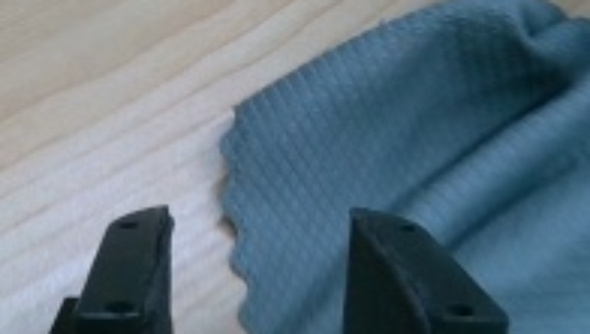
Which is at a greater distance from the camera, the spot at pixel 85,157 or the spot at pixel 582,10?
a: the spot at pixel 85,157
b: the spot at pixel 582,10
b
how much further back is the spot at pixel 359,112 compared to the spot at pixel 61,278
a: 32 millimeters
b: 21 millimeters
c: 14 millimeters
a
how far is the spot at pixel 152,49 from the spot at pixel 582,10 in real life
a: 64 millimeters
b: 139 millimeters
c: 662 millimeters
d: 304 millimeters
b
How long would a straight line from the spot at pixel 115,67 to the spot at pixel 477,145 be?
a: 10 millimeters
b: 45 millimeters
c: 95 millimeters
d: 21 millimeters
c
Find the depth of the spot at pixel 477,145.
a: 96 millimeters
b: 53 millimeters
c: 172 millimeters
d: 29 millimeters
c
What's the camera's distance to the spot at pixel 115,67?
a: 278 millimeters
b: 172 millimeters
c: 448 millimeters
b
